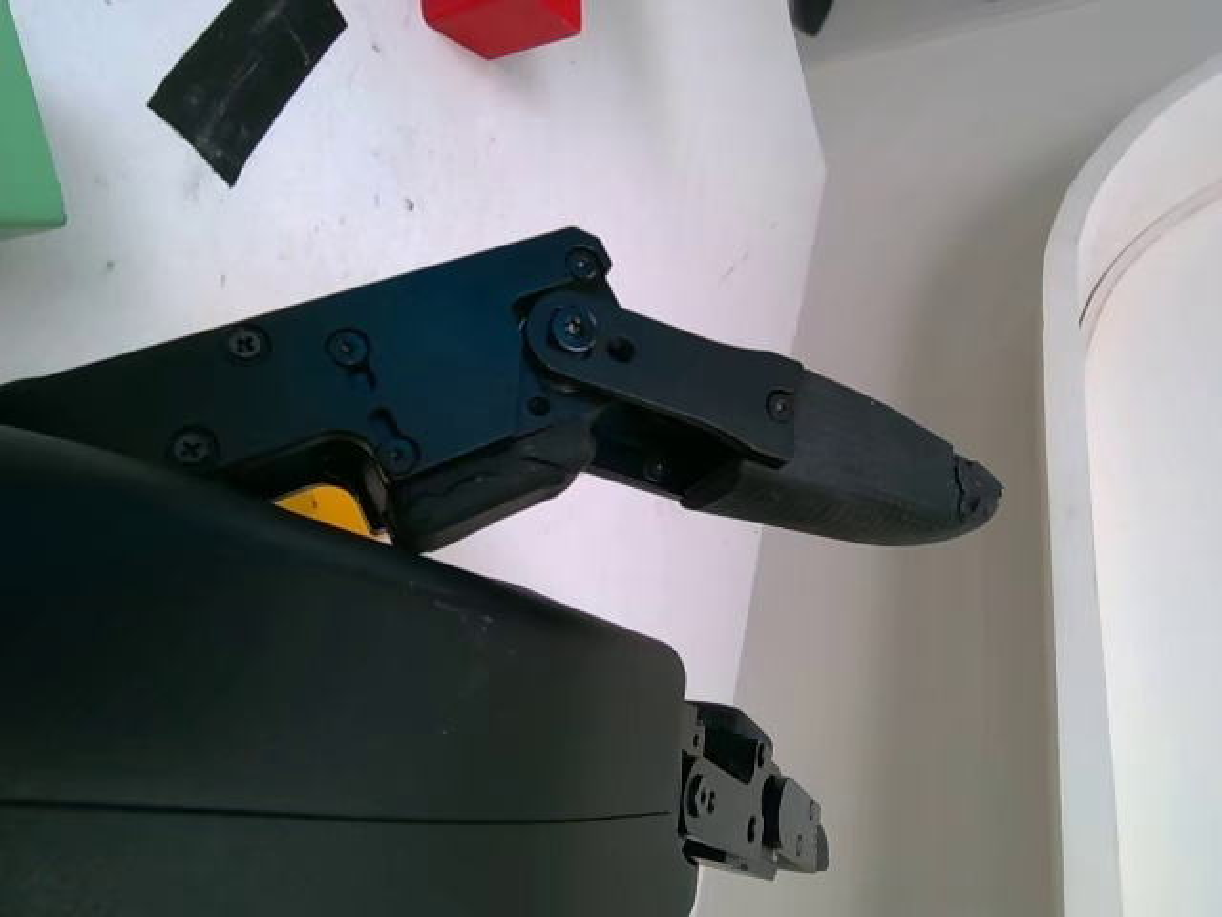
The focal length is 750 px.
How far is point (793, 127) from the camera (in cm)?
86.2
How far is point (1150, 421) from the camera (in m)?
0.854
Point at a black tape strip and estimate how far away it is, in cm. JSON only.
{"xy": [239, 75], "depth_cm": 23.8}
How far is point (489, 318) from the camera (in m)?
0.086
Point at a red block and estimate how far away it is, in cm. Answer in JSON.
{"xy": [499, 29], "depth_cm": 32.8}
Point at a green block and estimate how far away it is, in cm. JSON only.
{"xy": [31, 199], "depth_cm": 14.2}
